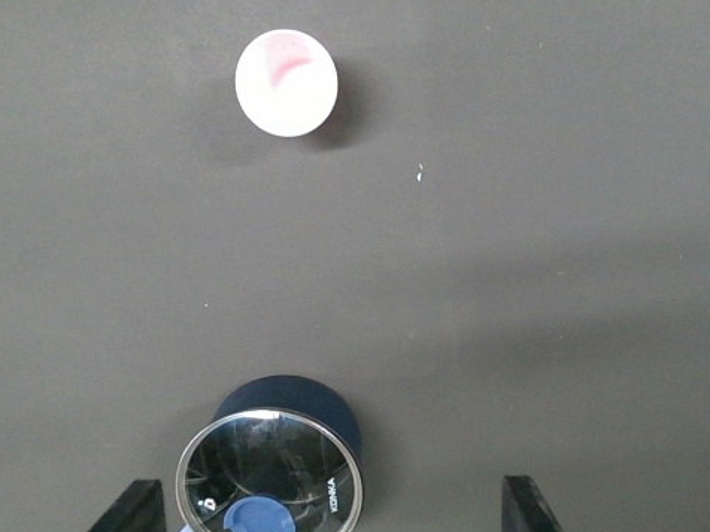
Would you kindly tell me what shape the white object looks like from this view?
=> It looks round from this view.
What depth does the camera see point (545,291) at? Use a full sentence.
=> The camera's distance to point (545,291) comes out to 0.551 m.
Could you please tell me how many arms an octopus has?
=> An octopus has eight arms.
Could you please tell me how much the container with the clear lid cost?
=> I'm afraid I can't tell its price from a photo.
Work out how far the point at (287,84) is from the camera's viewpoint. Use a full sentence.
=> Looking through the camera, the point at (287,84) is about 0.513 m away.
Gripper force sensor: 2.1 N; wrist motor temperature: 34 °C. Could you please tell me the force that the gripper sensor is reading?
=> The gripper force sensor is reading 2.1 N.
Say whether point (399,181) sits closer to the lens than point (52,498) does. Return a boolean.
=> true
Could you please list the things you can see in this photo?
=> I can see a round white object with a pinkish patch, a dark blue container with a clear lid, and two dark gripper tips on a grey surface.
